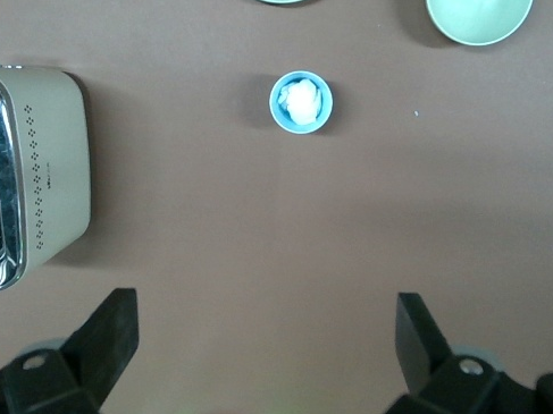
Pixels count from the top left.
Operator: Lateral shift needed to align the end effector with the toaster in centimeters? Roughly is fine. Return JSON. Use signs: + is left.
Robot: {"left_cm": 29}
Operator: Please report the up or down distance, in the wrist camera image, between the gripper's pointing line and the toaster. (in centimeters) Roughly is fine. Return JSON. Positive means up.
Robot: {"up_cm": 4}
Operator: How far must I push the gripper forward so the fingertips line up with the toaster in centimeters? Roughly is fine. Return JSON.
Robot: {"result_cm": 29}
